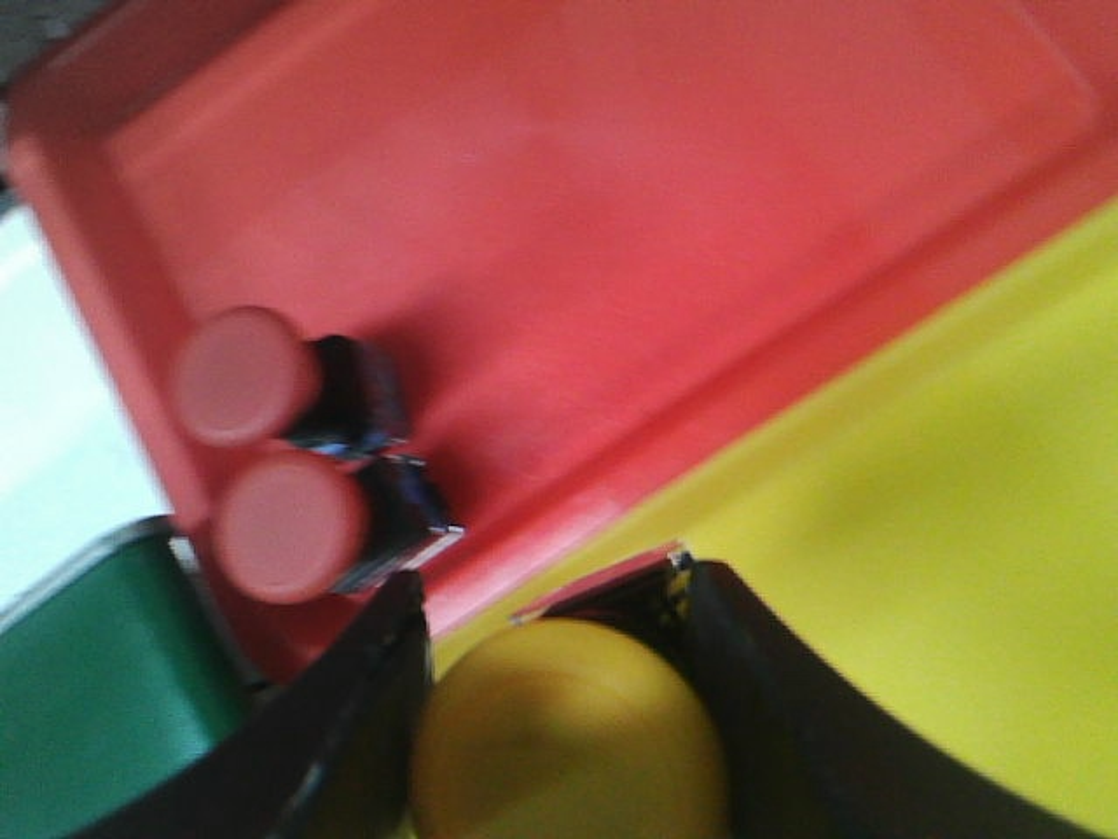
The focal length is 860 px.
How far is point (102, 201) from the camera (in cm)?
32.1
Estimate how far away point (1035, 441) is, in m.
0.253
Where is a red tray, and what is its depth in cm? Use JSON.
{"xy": [619, 226], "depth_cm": 29.0}
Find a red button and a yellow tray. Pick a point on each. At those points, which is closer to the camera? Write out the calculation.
Red button: pixel (292, 514), depth ≈ 21.8 cm
Yellow tray: pixel (921, 516), depth ≈ 25.7 cm
Depths: 21.8 < 25.7
Closer to the camera: red button
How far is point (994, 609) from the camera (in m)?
0.249
